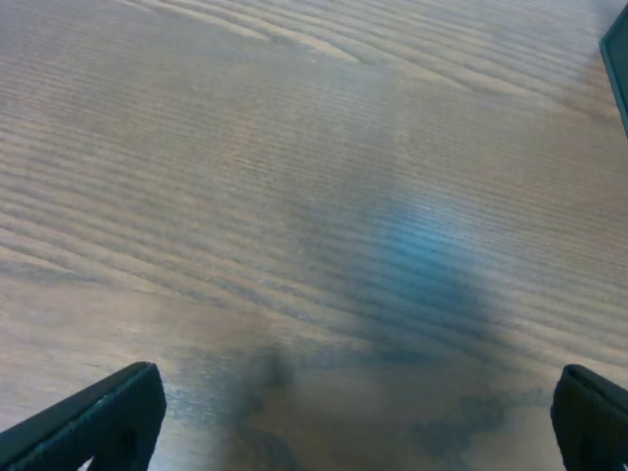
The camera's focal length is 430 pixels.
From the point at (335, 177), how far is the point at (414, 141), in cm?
Approximately 6 centimetres.
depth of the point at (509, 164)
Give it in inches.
Approximately 10 inches.
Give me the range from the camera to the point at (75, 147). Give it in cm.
Approximately 23 centimetres.
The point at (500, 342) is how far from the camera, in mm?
Approximately 190 millimetres.
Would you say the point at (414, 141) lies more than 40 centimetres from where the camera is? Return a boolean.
False
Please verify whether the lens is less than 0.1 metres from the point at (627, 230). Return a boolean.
False
